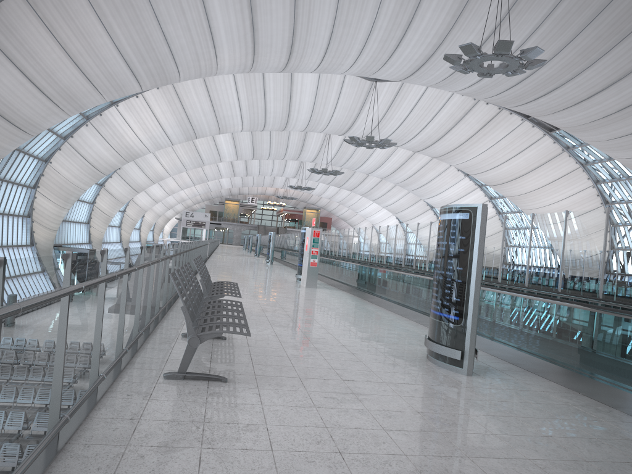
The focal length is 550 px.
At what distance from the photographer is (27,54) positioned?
2371 centimetres

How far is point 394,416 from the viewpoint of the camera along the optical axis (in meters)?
4.18

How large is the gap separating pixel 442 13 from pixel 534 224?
1961 cm

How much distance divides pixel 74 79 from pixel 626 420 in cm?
2718

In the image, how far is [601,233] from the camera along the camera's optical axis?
792 cm

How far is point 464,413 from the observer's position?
14.6ft

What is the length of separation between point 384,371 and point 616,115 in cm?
3184

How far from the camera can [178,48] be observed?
26.6 metres

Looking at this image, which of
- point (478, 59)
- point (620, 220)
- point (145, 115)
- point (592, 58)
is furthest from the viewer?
point (145, 115)

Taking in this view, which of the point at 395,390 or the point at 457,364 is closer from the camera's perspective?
the point at 395,390

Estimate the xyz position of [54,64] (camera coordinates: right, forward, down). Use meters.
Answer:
(-11.82, 24.70, -7.78)

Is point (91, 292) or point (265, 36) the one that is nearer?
point (91, 292)

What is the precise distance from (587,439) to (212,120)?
43.4m

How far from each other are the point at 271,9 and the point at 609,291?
21.8 m

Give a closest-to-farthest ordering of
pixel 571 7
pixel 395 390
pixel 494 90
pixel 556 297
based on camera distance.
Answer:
pixel 395 390, pixel 556 297, pixel 571 7, pixel 494 90

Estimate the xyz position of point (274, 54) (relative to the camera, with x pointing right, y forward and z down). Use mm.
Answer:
(-2176, 29016, -9701)

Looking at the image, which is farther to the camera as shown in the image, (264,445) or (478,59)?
(478,59)

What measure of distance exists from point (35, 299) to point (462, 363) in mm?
4717

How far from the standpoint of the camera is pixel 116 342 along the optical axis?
5.00 metres

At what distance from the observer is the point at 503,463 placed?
11.2 ft

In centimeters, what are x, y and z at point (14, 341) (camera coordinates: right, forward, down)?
(-134, 244, 47)

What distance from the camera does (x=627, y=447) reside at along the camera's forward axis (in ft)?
13.0

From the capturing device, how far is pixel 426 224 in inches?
584
